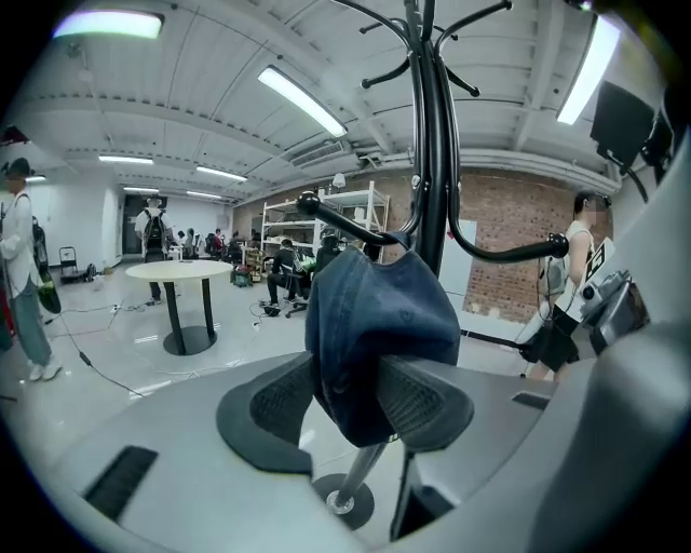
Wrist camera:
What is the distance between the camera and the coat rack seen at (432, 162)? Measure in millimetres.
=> 144 mm
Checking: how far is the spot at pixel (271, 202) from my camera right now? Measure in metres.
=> 4.43 m
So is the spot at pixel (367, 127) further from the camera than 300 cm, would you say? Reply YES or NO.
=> NO
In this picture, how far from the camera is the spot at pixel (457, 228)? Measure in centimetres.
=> 15 cm
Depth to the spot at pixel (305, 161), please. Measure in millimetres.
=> 2704 mm
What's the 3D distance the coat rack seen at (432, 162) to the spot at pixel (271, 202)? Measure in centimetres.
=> 527 cm
